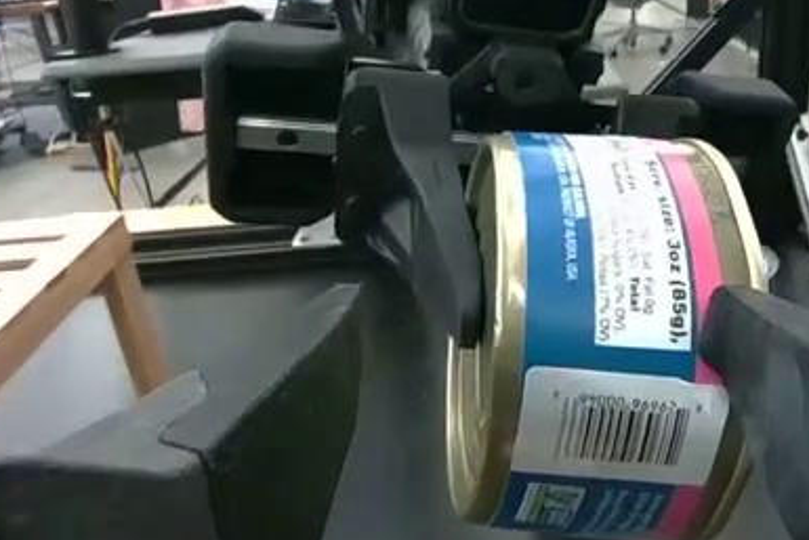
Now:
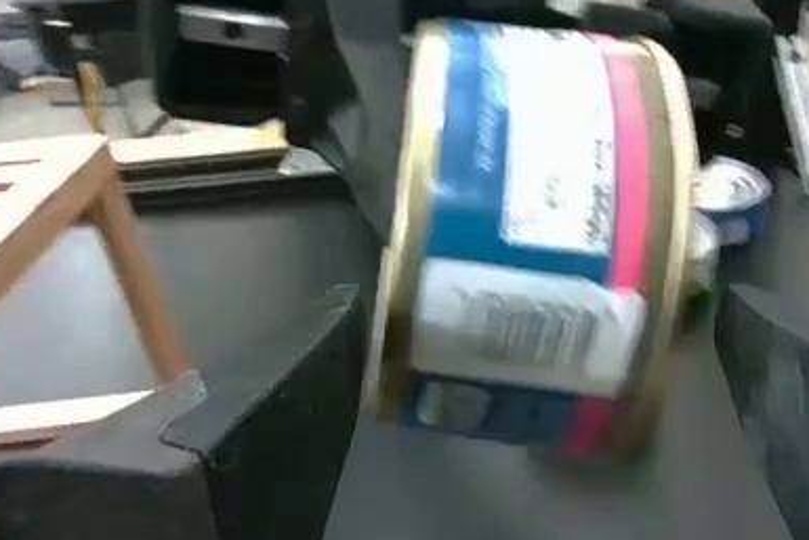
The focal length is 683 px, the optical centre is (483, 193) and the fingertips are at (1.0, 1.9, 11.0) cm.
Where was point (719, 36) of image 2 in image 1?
[745, 118]
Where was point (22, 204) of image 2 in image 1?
[41, 281]
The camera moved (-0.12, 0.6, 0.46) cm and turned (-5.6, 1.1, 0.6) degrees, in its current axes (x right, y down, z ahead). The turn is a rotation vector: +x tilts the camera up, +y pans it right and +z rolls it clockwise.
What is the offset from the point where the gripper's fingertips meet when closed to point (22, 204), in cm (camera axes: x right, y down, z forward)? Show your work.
In image 1: (41, 281)
Lens distortion: small
Without the rotation = (41, 281) rotated by (5.6, -1.1, -0.6) degrees = (26, 219)
Shift in y = 219 − 204 = 15 px
Pixels from centre = 219 − 193 = 26 px
Depth = (focal length × move down − pixels from centre × move ahead) / shift = (683 × 0.6 − 26 × 0.46) / 15 = (409.8 − 11.96) / 15 = 397.84 / 15 = 26.5 cm
Right of the camera ≈ -18.1 cm
Down from the camera ≈ 0.5 cm
From the fingertips = (right, down, depth) − fingertips = (-18.1, 0.5, 26.5) − (1.0, 1.9, 11.0) = (-19.1, -1.4, 15.5) cm
If I closed now, would that point be between the fingertips? no
